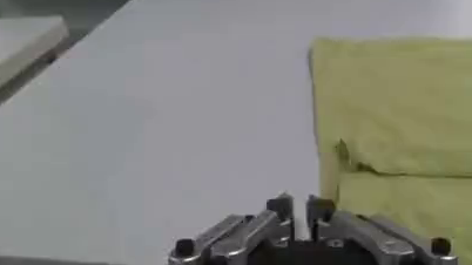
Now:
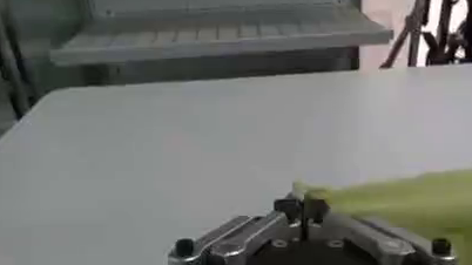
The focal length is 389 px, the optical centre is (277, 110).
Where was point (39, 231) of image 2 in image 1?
[156, 51]
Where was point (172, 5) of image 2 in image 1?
out of view
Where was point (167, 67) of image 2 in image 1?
out of view
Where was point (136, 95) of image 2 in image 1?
out of view
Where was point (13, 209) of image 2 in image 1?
[140, 40]
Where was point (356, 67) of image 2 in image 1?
out of view
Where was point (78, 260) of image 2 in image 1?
[180, 65]
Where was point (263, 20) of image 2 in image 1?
out of view
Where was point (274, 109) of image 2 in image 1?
out of view
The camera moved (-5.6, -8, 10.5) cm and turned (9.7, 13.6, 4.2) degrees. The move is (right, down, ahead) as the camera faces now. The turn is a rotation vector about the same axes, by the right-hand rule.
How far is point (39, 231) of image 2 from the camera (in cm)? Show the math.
In image 1: (156, 51)
Lens distortion: small
With the camera's turn undone = (156, 51) rotated by (-9.7, -13.6, -4.2) degrees = (44, 128)
Disparity in y = 128 - 231 = -103 px
Pixels from centre = 128 - 110 = 18 px
Depth = (focal length * move down - pixels from centre * move ahead) / disparity = (389 * (-8) - 18 * 10.5) / (-103) = (-3112 - 189) / (-103) = -3301 / (-103) = 32.0 cm
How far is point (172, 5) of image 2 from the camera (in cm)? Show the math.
In image 1: out of view, so can't triangulate
Depth ≈ 131.1 cm
